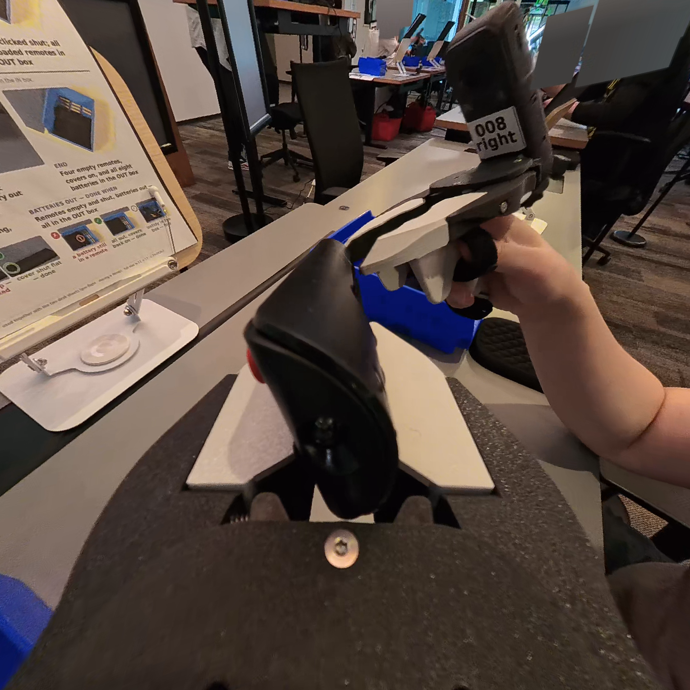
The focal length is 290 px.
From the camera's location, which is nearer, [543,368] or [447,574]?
[447,574]

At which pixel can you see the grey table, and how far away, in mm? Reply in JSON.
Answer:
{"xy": [112, 467], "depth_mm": 333}

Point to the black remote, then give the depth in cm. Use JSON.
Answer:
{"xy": [321, 373], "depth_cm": 5.0}

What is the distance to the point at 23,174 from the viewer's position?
0.886 feet

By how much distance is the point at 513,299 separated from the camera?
25.9 cm

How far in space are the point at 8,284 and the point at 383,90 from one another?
16.135 feet

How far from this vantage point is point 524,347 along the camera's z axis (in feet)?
1.539

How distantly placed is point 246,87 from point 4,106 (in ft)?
2.299

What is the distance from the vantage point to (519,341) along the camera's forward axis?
479mm

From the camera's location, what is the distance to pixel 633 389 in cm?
28.8

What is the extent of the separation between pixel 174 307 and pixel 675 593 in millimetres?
747

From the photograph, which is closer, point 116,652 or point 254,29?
point 116,652

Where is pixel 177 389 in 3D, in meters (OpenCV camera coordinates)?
(-0.236, 0.062, 0.409)

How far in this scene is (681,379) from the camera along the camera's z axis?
4.590ft

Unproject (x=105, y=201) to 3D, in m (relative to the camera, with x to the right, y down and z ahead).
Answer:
(-0.266, -0.160, 0.322)

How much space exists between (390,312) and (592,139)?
186.5 centimetres

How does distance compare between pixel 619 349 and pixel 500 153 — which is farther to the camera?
pixel 619 349

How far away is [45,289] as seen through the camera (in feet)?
0.949

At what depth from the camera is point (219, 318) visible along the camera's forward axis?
0.512m
